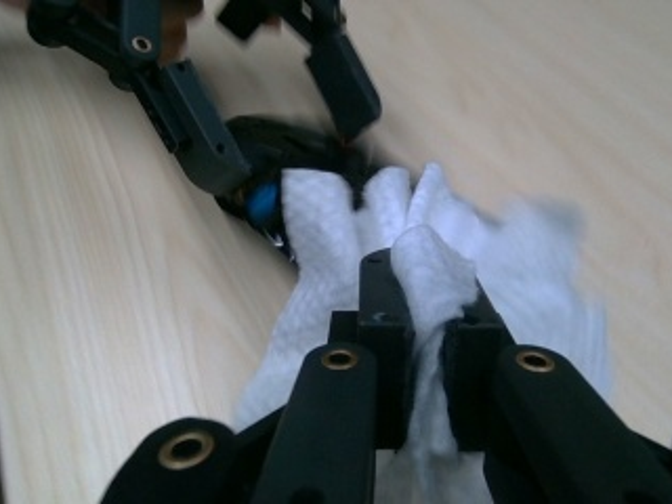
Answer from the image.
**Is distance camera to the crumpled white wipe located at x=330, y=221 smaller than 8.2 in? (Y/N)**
Y

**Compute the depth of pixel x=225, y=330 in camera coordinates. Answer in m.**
0.172 m

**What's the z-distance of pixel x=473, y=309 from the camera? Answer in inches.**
3.1 in

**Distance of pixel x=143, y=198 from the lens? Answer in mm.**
211 mm

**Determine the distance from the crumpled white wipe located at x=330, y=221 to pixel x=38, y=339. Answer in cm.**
12.1 cm

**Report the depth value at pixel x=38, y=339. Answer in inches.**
6.7 in

